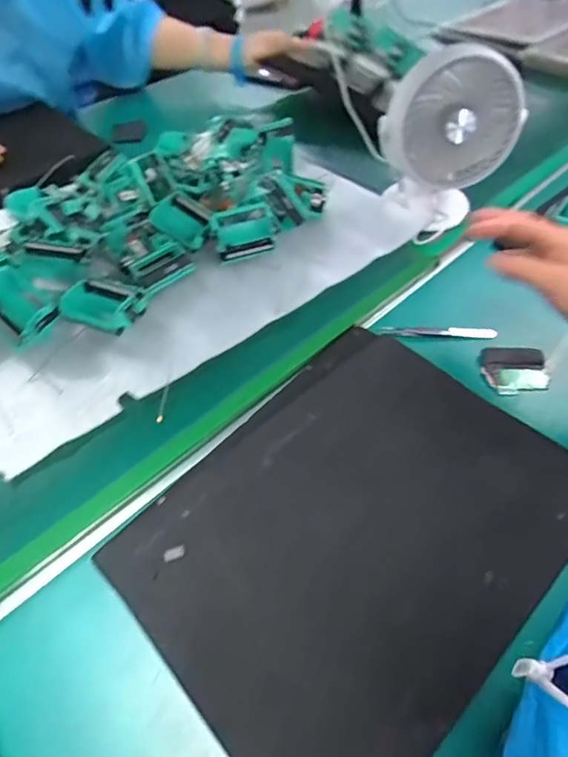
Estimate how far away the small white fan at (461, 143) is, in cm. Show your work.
Opposite edges: (524, 84), (414, 240)
Actual span across the view ~ 23.5 cm
Span in pixels = sqrt((524 - 414)**2 + (240 - 84)**2) = 191 px
Focal length ~ 470 px
Depth = focal length * actual span / span in pixels = 470 * 23.5 / 191 = 57.8 cm
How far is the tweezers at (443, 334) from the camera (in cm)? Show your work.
Opposite edges: (375, 331), (497, 334)
Actual span across the view ~ 13.7 cm
Span in pixels = sqrt((497 - 375)**2 + (334 - 331)**2) = 122 px
Depth = focal length * actual span / span in pixels = 470 * 13.7 / 122 = 52.8 cm
